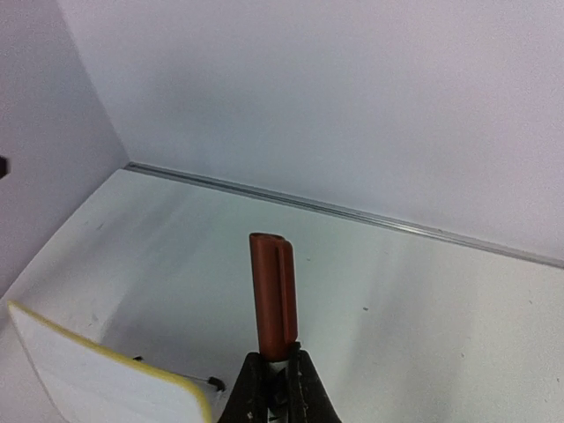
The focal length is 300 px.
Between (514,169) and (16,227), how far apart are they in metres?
1.011

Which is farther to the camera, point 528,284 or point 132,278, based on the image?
point 132,278

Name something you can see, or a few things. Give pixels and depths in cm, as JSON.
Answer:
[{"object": "red cap", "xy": [273, 295], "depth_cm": 8.9}]

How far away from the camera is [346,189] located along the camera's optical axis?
0.523 m

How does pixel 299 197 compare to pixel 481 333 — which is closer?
pixel 481 333

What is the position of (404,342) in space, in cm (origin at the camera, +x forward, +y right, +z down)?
(34.6, 16.7, 16.8)

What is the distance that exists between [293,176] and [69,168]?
59.9 centimetres

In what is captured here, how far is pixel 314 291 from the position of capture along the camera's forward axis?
0.429 meters

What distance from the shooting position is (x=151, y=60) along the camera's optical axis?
518mm

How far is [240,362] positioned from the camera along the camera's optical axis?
1.217 ft

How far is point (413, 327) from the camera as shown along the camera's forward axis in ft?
1.173

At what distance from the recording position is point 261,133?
0.529 metres

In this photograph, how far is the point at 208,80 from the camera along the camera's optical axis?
0.494m

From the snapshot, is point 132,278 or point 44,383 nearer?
point 44,383

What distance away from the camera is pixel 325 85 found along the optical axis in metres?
0.402

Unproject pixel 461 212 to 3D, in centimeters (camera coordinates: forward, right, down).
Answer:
(43.1, 30.1, 0.0)

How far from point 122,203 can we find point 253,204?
1.139ft

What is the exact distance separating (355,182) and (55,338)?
482 mm
